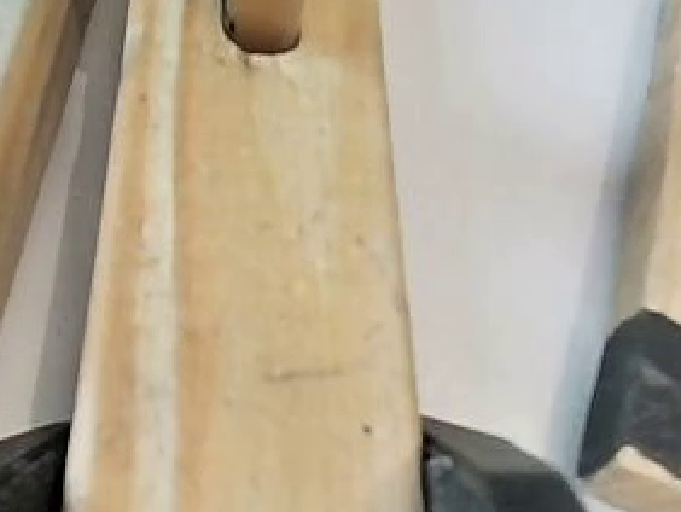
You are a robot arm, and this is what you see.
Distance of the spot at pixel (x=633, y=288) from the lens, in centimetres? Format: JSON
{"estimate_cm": 11.9}
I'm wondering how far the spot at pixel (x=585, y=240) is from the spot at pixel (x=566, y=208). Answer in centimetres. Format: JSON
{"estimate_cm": 0.7}
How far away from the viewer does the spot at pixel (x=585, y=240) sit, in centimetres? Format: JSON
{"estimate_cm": 13.3}
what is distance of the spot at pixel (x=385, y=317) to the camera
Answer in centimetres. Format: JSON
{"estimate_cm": 9.5}
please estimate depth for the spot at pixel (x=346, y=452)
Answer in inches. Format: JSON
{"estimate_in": 3.3}
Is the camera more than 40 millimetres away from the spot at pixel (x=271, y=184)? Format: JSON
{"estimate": true}
